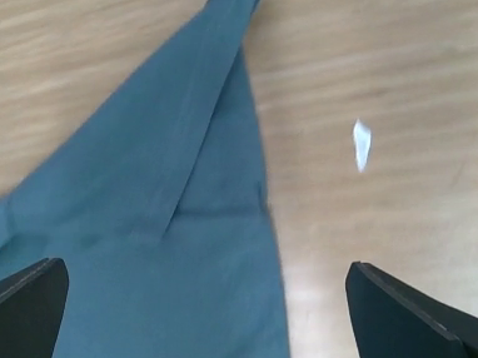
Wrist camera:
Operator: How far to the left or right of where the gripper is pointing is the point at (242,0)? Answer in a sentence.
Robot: Laterally, the point at (242,0) lies away from the gripper tips by 0.02 m to the right.
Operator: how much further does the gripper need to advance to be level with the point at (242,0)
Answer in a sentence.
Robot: The approach depth from the fingertips to the point at (242,0) is about 0.22 m.
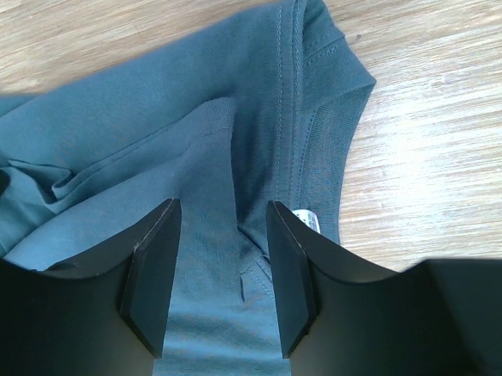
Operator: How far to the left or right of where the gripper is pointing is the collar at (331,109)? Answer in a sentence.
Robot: Laterally, the collar at (331,109) lies away from the gripper tips by 0.05 m to the right.
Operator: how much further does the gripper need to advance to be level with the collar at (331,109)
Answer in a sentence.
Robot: The approach depth from the fingertips to the collar at (331,109) is about 0.05 m.
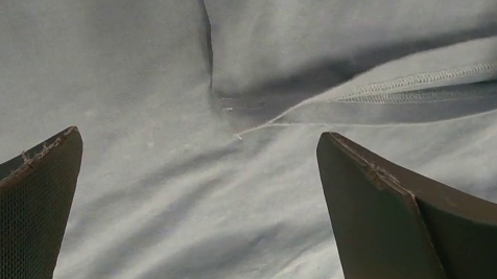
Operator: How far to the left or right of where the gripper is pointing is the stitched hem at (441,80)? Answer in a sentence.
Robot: Laterally, the stitched hem at (441,80) lies away from the gripper tips by 0.14 m to the right.
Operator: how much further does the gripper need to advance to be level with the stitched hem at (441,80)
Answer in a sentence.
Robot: The approach depth from the fingertips to the stitched hem at (441,80) is about 0.08 m.
